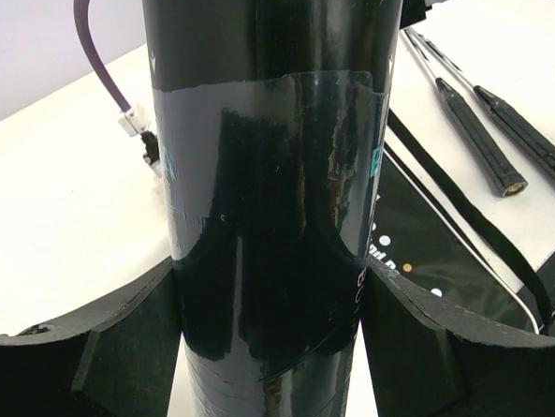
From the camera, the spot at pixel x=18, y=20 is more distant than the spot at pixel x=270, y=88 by 45.8 centimetres.
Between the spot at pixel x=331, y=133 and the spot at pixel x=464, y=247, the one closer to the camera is the spot at pixel x=331, y=133.
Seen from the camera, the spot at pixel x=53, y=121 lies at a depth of 58.2 centimetres.
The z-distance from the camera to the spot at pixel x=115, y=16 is 62.0 centimetres.
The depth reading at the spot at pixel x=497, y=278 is 36.7 centimetres.
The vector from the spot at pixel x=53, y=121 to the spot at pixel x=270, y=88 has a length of 62.4 centimetres.
